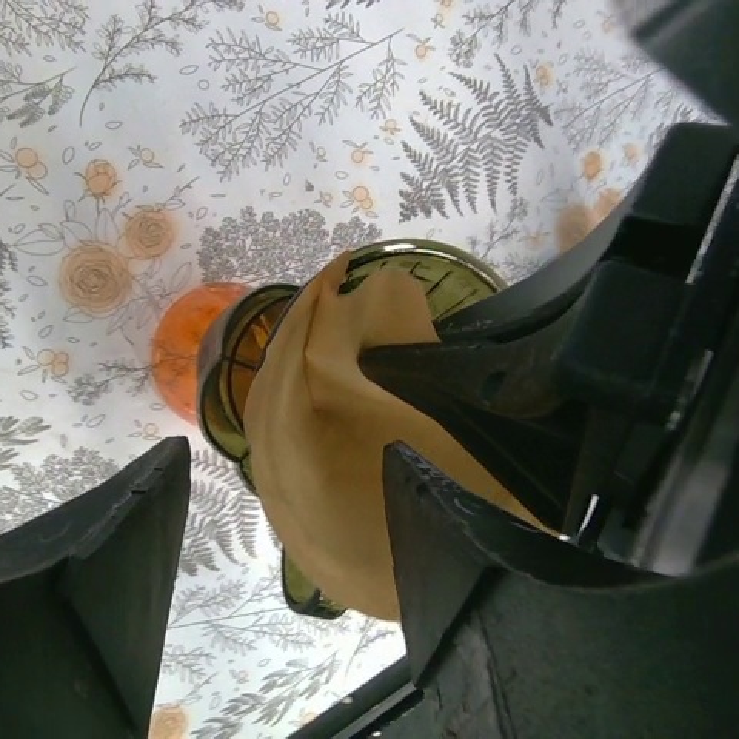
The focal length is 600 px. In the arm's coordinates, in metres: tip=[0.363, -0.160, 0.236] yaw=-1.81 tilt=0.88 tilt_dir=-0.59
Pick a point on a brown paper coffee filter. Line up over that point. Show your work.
Brown paper coffee filter: pixel (322, 422)
Spot straight below the gripper: (257, 440)
Offset right in the picture: about 0.021 m
Offset up in the picture: about 0.004 m
Picture right, in the arm's axes = (cos(yaw), sin(yaw)) = (cos(-1.81), sin(-1.81)) = (-0.237, -0.972)
Picture up, in the arm's axes = (-sin(yaw), cos(yaw)) = (0.972, -0.237)
Move = offset right * picture right + offset up * picture up = 0.021 * (-0.237, -0.972) + 0.004 * (0.972, -0.237) = (-0.001, -0.021) m
New position = tip + move = (0.363, -0.160) + (-0.001, -0.021) = (0.362, -0.181) m
Length of the move = sqrt((-0.001)^2 + (-0.021)^2) = 0.021 m
Lined up before the move (within 0.02 m)? 0.021 >= 0.02, so no
